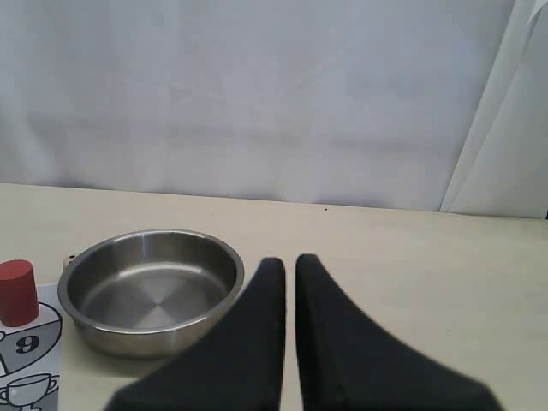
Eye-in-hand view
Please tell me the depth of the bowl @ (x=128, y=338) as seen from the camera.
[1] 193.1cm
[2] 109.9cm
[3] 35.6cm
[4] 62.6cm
3
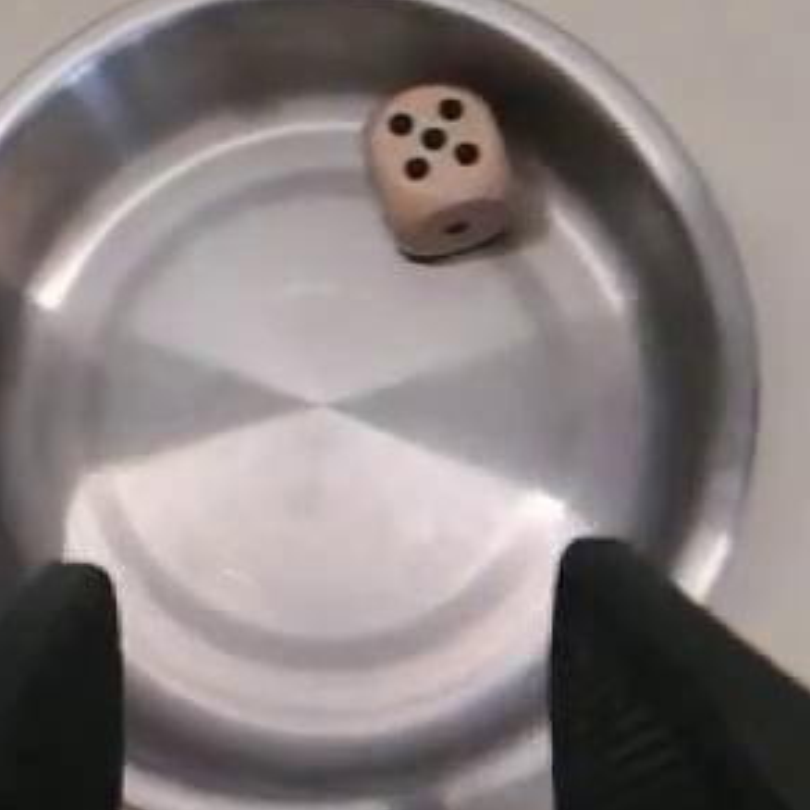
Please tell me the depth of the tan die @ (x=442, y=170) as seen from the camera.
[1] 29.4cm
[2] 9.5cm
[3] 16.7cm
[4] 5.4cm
1
